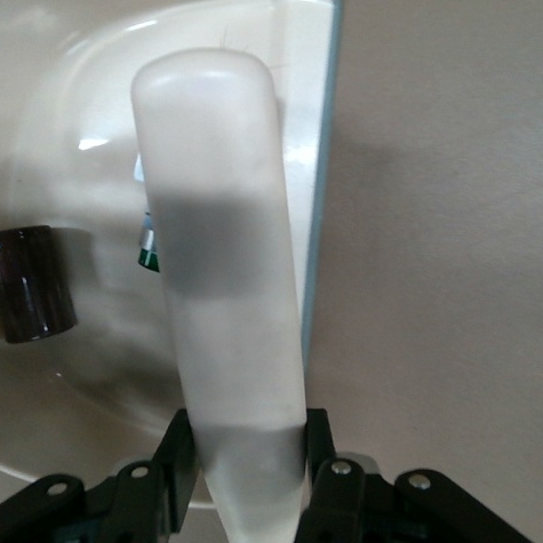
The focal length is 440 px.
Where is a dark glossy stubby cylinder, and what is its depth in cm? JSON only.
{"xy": [28, 282], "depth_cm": 19.1}
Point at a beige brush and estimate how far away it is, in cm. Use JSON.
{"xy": [218, 223], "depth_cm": 12.5}
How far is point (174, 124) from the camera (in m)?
0.12
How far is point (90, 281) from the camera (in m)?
0.20
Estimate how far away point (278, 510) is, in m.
0.15
